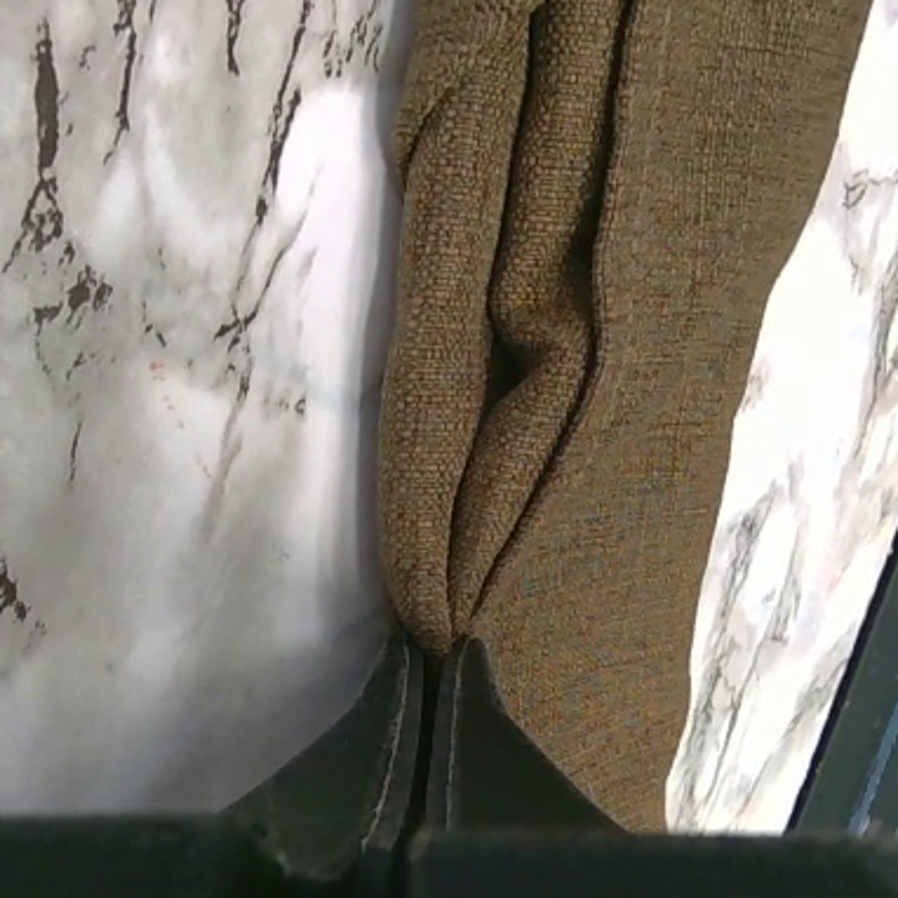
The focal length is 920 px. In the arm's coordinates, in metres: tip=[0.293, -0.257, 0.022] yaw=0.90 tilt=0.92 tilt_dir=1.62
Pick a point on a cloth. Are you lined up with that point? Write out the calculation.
Cloth: pixel (617, 130)
Going straight down, the gripper lands at: (407, 644)
Error right in the picture: about 0.028 m
Error up in the picture: about 0.080 m
Picture right, in the arm's axes = (cos(yaw), sin(yaw)) = (cos(0.90), sin(0.90)) = (0.622, 0.783)
Picture up, in the arm's axes = (-sin(yaw), cos(yaw)) = (-0.783, 0.622)
Move = error right * picture right + error up * picture up = 0.028 * (0.622, 0.783) + 0.080 * (-0.783, 0.622) = (-0.045, 0.072) m
Goal = tip + move = (0.293, -0.257) + (-0.045, 0.072) = (0.248, -0.185) m
Distance to move = sqrt((-0.045)^2 + 0.072^2) = 0.085 m
Lined up (within 0.02 m)? 0.085 >= 0.02, so no
